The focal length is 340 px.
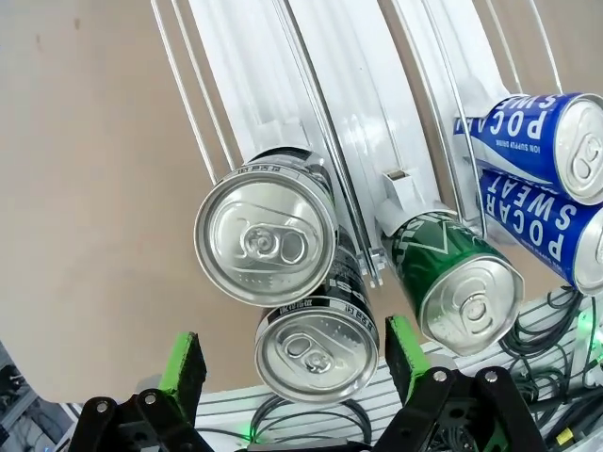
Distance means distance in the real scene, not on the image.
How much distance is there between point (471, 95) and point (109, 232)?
328 mm

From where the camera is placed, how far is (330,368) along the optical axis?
13.9 cm

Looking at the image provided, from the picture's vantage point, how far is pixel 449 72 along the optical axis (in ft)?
0.74

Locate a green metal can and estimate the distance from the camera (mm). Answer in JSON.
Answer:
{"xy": [462, 293], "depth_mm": 132}

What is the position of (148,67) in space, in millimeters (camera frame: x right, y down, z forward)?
(-125, -134, 242)

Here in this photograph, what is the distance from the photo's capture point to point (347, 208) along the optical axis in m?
0.26

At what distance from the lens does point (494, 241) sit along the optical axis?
0.27 metres

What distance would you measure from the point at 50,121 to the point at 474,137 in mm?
365

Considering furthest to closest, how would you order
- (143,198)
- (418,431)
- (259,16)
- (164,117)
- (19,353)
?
(19,353) > (143,198) > (164,117) > (259,16) > (418,431)

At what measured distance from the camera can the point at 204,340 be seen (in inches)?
12.41

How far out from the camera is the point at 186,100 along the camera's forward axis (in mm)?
250

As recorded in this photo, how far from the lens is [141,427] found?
0.09 m

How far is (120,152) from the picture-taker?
26.5 centimetres

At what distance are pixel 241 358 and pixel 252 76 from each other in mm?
255

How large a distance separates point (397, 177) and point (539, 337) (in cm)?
45.3

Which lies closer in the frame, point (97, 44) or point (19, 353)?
point (97, 44)

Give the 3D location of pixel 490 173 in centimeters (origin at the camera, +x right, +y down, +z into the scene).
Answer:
(14.5, -4.2, 23.0)

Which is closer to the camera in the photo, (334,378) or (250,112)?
(334,378)
